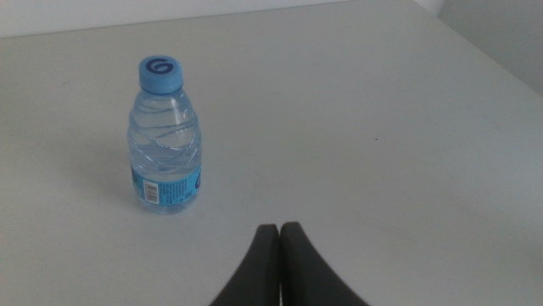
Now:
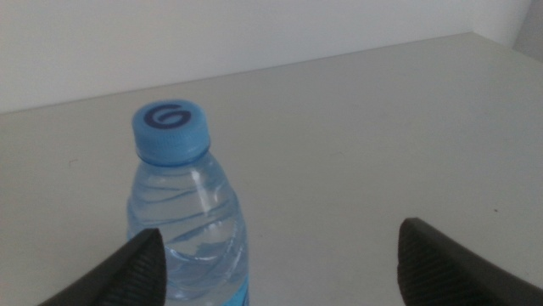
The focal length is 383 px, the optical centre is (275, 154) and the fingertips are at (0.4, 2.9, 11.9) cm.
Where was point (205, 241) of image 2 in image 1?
[176, 140]
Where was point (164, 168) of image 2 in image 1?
[155, 95]
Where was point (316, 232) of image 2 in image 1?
[250, 144]
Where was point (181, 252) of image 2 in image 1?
[162, 144]
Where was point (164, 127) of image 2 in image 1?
[157, 73]
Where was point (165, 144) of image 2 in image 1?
[156, 82]
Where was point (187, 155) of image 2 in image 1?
[169, 90]
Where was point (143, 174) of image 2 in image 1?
[142, 97]
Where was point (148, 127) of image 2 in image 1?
[148, 71]
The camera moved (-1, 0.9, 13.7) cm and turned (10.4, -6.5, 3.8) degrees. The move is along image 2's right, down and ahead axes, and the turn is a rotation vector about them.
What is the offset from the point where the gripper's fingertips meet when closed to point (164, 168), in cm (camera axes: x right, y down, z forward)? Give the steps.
Match in image 1: (155, 95)
Lens distortion: small
Corrected for the turn = (155, 95) rotated by (-10.4, 6.5, -3.8) degrees = (201, 172)
Parallax in x = 201 − 164 = 37 px
Pixels from centre = 201 − 275 = -74 px
Depth = (focal length × move right − pixels from centre × move ahead) ÷ parallax = (383 × (-1) − (-74) × 13.7) ÷ 37 = (-383 − (-1013.8)) ÷ 37 = 630.8 ÷ 37 = 17.0 cm
Right of the camera = (x − centre x) × depth ÷ focal length = (164 − 275) × 17.0 ÷ 383 = -4.9 cm
Down from the camera = (y − centre y) × depth ÷ focal length = (168 − 154) × 17.0 ÷ 383 = 0.6 cm
Offset = (right, down, depth) − fingertips = (-4.9, 0.6, 17.0) − (0.4, 2.9, 11.9) = (-5.3, -2.3, 5.1) cm
Would closing now pinch that exact spot? no
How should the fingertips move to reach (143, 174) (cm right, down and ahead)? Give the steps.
Match in image 1: (142, 97)
Lens distortion: small
Corrected for the turn = (142, 97) rotated by (-10.4, 6.5, -3.8) degrees = (189, 175)
Parallax in x = 189 − 143 = 46 px
Pixels from centre = 189 − 275 = -86 px
Depth = (focal length × move right − pixels from centre × move ahead) ÷ parallax = (383 × (-1) − (-86) × 13.7) ÷ 46 = (-383 − (-1178.2)) ÷ 46 = 795.2 ÷ 46 = 17.3 cm
Right of the camera = (x − centre x) × depth ÷ focal length = (143 − 275) × 17.3 ÷ 383 = -6.0 cm
Down from the camera = (y − centre y) × depth ÷ focal length = (174 − 154) × 17.3 ÷ 383 = 0.9 cm
Offset = (right, down, depth) − fingertips = (-6.0, 0.9, 17.3) − (0.4, 2.9, 11.9) = (-6.4, -2.0, 5.4) cm
Would closing now pinch that exact spot? no
